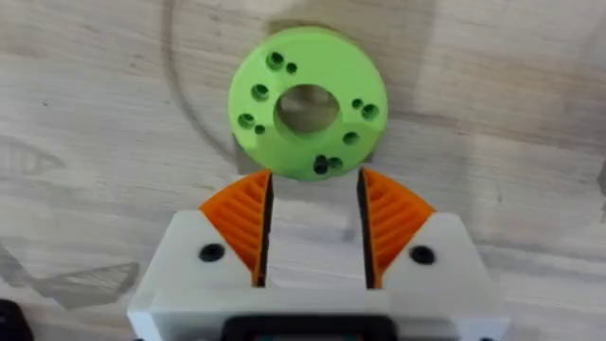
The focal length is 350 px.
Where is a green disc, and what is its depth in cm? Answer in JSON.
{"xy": [306, 56], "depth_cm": 17.4}
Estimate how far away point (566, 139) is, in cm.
21.6
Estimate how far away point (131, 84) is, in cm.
20.6
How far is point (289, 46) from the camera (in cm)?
17.2
